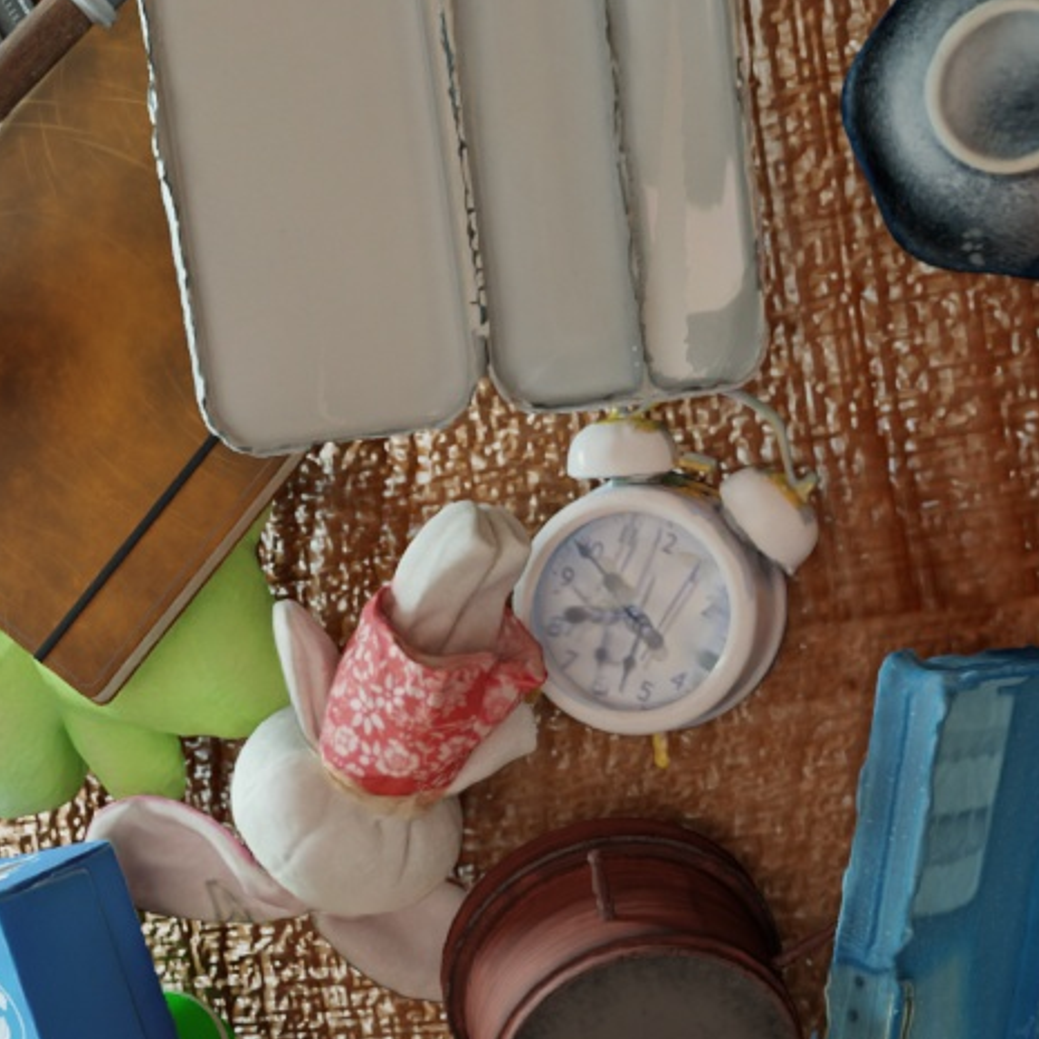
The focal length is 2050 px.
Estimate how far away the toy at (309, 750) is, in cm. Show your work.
Edge pixels: (505, 510), (340, 956)
Actual size ≈ 15.9 cm
Size in the image = √((505 - 340)² + (956 - 510)²) = 476 px
Distance from the camera = focal length · actual size / size in the image = 2050 · 15.9 / 476 = 68.5 cm
